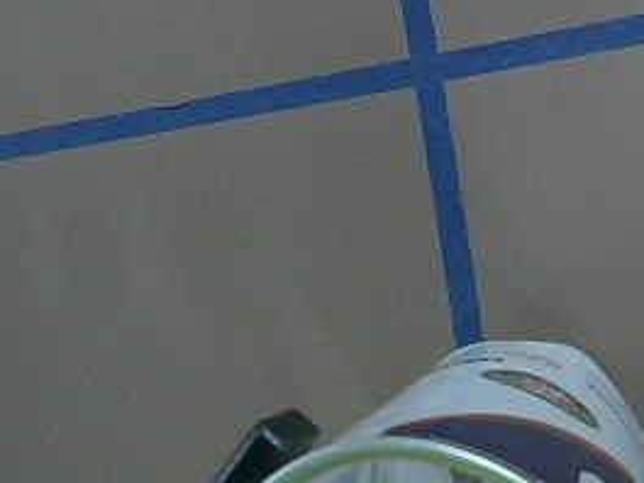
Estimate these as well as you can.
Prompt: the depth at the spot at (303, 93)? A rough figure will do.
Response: about 0.41 metres

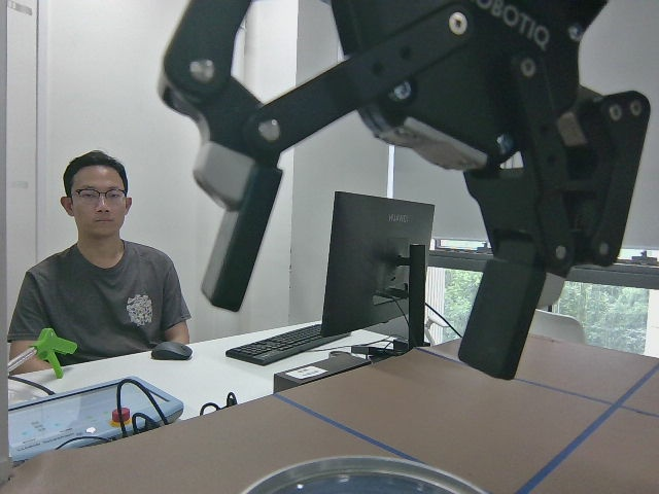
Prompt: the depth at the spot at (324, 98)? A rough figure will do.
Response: about 0.12 metres

